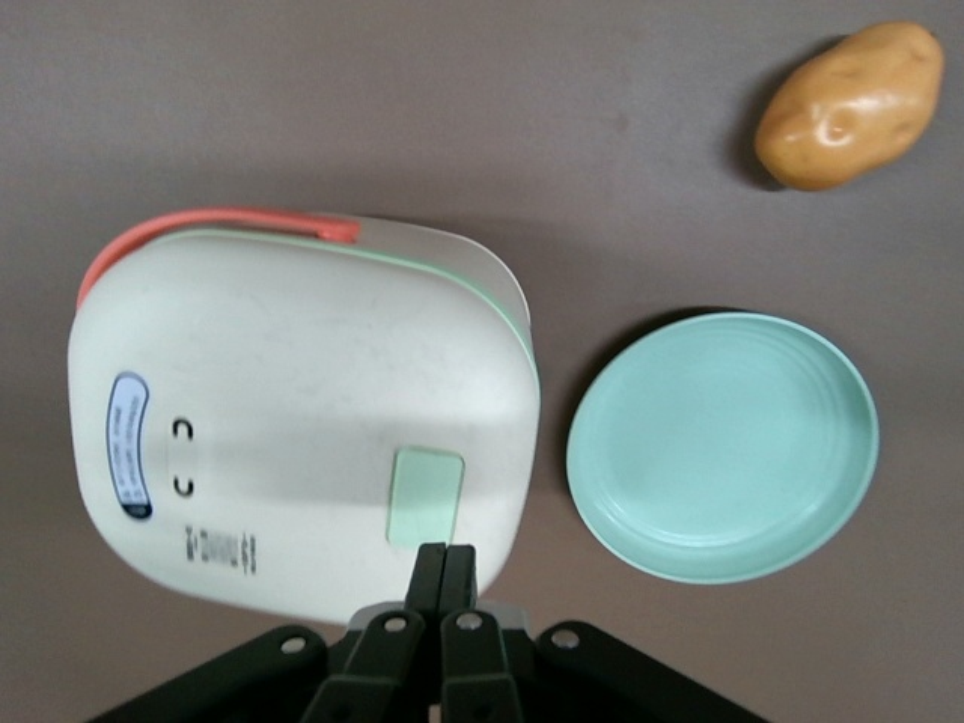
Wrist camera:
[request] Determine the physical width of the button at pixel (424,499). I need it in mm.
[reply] I'd put it at 25 mm.
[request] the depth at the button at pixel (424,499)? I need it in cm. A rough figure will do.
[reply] Depth: 22 cm.
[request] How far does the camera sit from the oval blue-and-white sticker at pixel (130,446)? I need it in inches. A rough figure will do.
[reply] 9 in.
